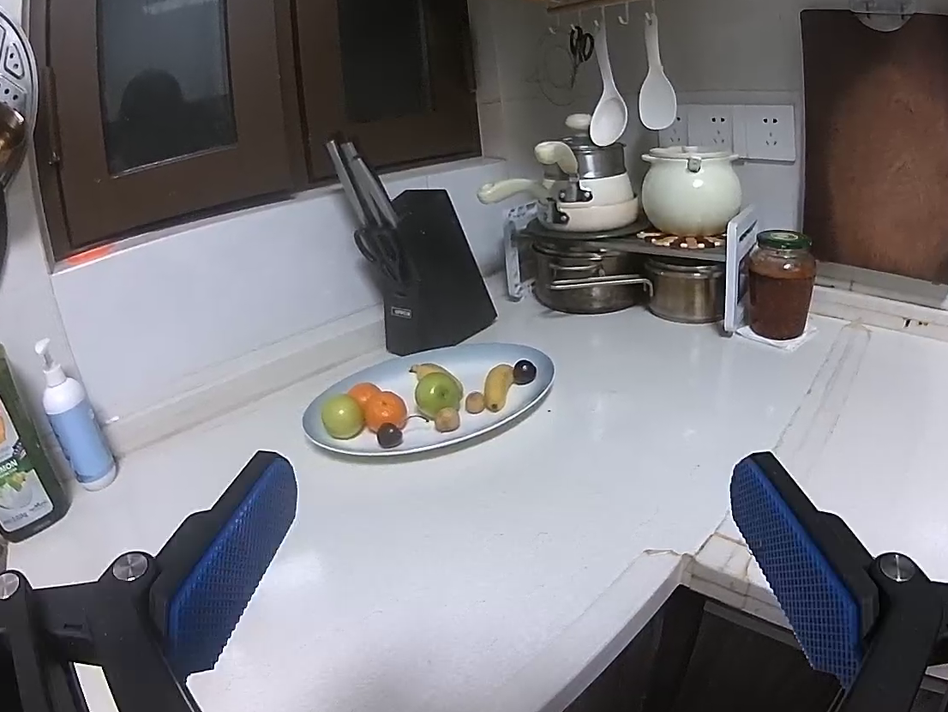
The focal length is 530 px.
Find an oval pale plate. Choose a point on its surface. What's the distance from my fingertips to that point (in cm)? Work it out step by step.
Where the fingertips would meet: pixel (511, 443), depth ≈ 13.1 cm
Oval pale plate: pixel (469, 359), depth ≈ 71.2 cm
Ahead = object depth − fingertip depth = 71.2 − 13.1 = 58.1 cm
Right of the fingertips ≈ -5.9 cm
Down from the fingertips ≈ 3.8 cm
Total distance = √(ahead² + right² + down²) = √(58.1² + (-5.9)² + 3.8²) = 58.5 cm
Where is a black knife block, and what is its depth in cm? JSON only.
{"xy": [441, 305], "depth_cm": 75.3}
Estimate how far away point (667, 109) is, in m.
0.750
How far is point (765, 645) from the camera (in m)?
0.335
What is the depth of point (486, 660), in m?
0.294
